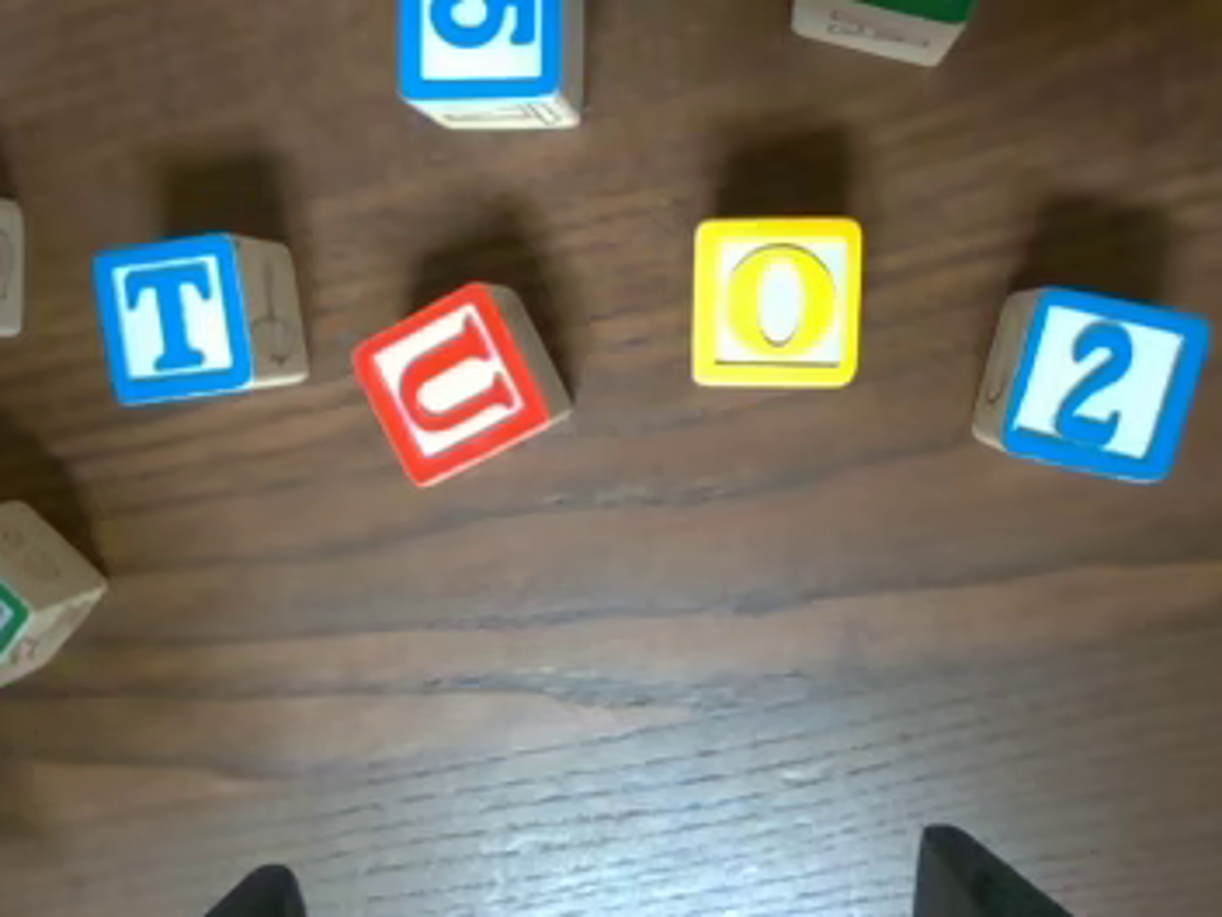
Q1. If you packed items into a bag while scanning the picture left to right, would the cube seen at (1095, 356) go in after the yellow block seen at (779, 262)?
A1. yes

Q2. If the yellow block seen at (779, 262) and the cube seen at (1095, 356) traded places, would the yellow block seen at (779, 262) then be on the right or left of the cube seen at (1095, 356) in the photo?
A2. right

